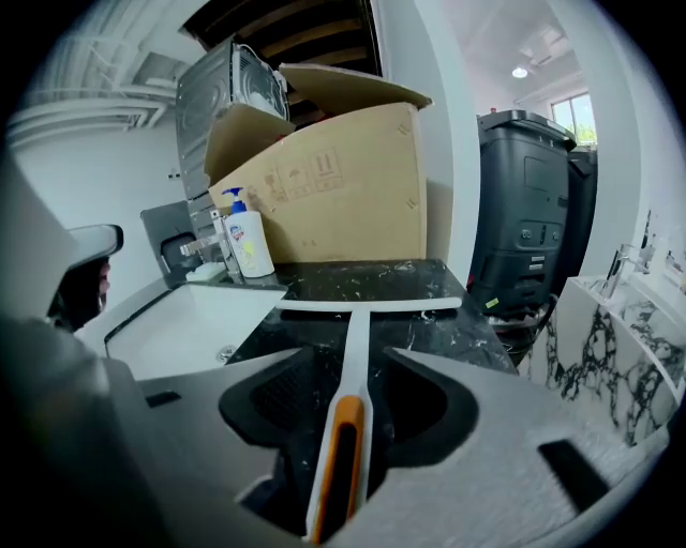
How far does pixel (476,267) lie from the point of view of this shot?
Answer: Approximately 63.7 centimeters
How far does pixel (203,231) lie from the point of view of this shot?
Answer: Approximately 73.6 centimeters
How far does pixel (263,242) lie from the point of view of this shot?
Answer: Approximately 32.7 centimeters
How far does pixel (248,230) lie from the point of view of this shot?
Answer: Approximately 29.9 centimeters
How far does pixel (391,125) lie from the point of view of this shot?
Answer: Approximately 19.7 centimeters
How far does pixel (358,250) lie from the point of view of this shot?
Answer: Approximately 34.6 centimeters
